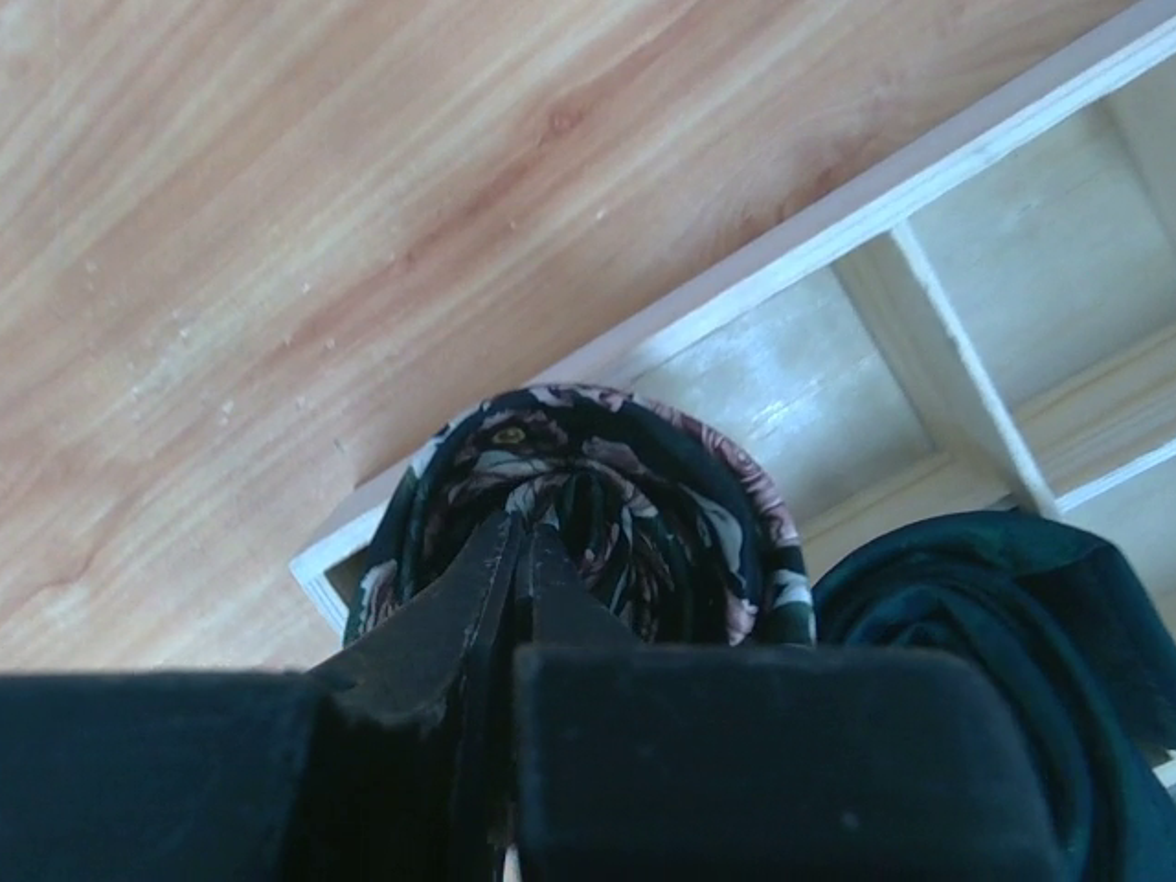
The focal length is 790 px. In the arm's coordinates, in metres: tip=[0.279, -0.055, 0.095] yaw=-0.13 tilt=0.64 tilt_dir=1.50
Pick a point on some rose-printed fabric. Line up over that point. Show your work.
Rose-printed fabric: pixel (585, 458)
Spot straight below the gripper: (547, 434)
Error right in the picture: about 0.012 m
Error up in the picture: about 0.016 m (measured in the arm's xy plane; from this camera angle, the point appears below the landing spot)
Picture right, in the arm's axes = (cos(yaw), sin(yaw)) = (cos(-0.13), sin(-0.13)) = (0.992, -0.130)
Picture up, in the arm's axes = (-sin(yaw), cos(yaw)) = (0.130, 0.992)
Move = error right * picture right + error up * picture up = 0.012 * (0.992, -0.130) + 0.016 * (0.130, 0.992) = (0.014, 0.014) m
Target = tip + move = (0.279, -0.055) + (0.014, 0.014) = (0.293, -0.041) m
Distance to move = sqrt(0.014^2 + 0.014^2) = 0.01980 m
Lined up before moving (within 0.02 m)? 0.01980 < 0.02, so yes
